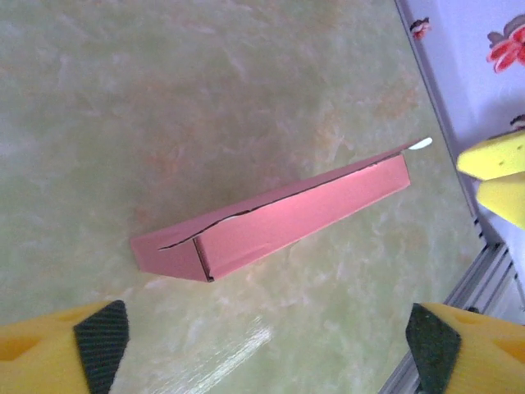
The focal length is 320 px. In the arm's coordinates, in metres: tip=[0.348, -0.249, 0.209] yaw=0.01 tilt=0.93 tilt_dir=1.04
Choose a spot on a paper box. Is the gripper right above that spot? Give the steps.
Paper box: at (279, 217)
Where the gripper would land: (126, 282)
Gap right in the image ≈ 0.052 m
Gap up in the image ≈ 0.039 m
Image right, in the arm's axes = (cos(yaw), sin(yaw)) = (cos(0.01), sin(0.01)) = (1.000, 0.010)
Image up, in the arm's axes = (-sin(yaw), cos(yaw)) = (-0.010, 1.000)
Move = gap right × image right + gap up × image up = 0.052 × (1.000, 0.010) + 0.039 × (-0.010, 1.000) = (0.052, 0.040) m
Goal = tip + move = (0.348, -0.249) + (0.052, 0.040) = (0.400, -0.209) m
Length of the move = √(0.052² + 0.040²) = 0.066 m
Lined up (within 0.02 m)? 0.066 ≥ 0.02, so no
